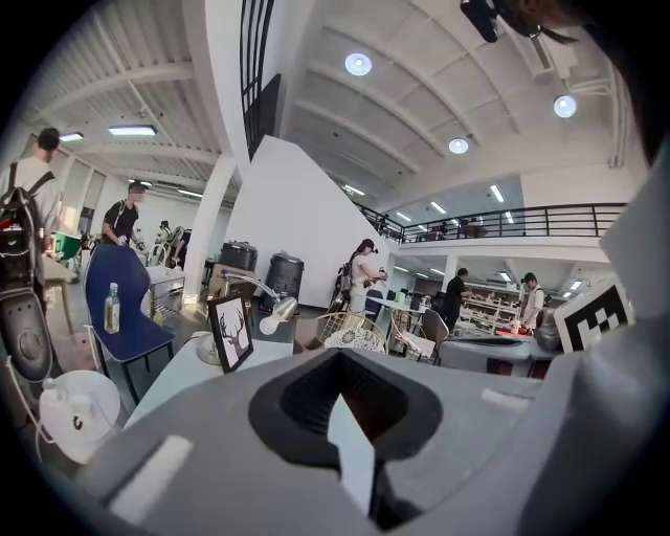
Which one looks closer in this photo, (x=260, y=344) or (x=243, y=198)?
(x=260, y=344)

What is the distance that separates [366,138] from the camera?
384.7cm

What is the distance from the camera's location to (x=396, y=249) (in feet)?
17.503

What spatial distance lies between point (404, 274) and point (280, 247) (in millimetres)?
4599

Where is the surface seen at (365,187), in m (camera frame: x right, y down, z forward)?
(1.172, -3.317, 5.916)

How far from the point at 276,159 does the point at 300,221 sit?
57.68 inches

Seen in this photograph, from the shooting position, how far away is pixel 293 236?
304.8 centimetres

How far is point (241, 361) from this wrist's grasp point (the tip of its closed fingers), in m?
0.440

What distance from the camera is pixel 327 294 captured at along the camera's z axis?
340.2 cm

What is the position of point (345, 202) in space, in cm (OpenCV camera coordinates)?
(21.2, -156.1, 349.0)

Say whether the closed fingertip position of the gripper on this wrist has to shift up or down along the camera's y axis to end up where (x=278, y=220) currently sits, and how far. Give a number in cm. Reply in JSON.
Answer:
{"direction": "up", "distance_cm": 102.5}

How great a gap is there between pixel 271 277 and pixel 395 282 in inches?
175.64

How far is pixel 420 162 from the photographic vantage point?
14.442 ft

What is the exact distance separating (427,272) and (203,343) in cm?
628.0

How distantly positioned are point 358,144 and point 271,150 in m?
2.896

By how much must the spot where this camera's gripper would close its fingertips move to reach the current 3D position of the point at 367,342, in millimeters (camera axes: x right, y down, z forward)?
(170, 364, 738)

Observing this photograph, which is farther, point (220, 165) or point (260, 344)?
point (220, 165)

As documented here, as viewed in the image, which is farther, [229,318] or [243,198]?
[243,198]

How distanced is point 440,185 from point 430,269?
9.572 ft

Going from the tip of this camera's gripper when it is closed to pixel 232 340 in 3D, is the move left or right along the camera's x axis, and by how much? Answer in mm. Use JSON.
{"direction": "left", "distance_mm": 290}

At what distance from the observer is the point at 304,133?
405.4 cm

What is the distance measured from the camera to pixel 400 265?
5720mm

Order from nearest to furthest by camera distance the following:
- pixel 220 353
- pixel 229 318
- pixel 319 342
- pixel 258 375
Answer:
pixel 258 375 → pixel 220 353 → pixel 229 318 → pixel 319 342

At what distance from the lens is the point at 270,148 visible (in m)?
2.750

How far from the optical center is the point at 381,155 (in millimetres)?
4410

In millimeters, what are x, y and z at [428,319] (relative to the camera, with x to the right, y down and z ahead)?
(1047, 571, 1616)

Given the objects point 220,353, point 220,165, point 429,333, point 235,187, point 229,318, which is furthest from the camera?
point 235,187
